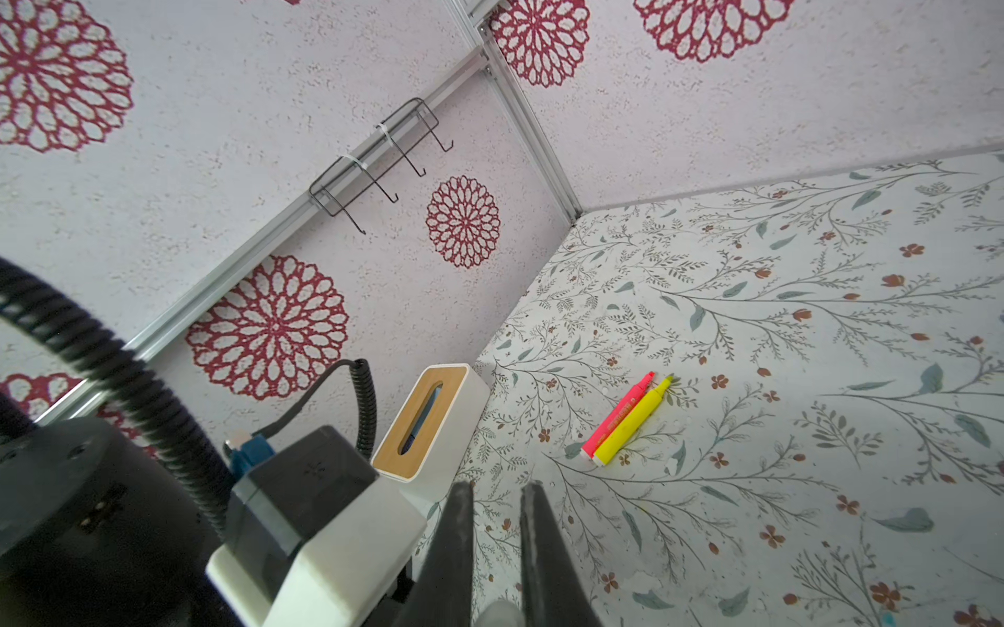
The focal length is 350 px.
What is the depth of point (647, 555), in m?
0.302
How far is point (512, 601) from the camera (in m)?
0.339
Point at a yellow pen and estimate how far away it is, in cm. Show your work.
Position in the image: (646, 406)
Edges: (596, 463), (672, 378)
Apparent span = sqrt((672 - 596)^2 + (463 - 378)^2) = 114 px
Real span: about 12.1 cm
Depth = focal length * real span / apparent span = 350 * 12.1 / 114 = 37.1 cm
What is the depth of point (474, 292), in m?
0.730
